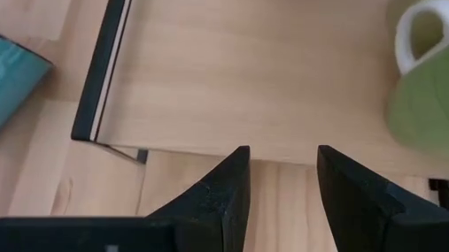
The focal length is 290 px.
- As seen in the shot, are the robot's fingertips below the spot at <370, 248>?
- no
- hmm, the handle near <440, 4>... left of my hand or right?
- right
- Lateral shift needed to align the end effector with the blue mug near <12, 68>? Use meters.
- left: 0.259 meters
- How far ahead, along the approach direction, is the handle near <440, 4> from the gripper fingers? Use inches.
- 4.0 inches
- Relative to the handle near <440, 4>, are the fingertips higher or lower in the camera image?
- lower
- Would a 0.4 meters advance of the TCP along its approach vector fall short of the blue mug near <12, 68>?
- no
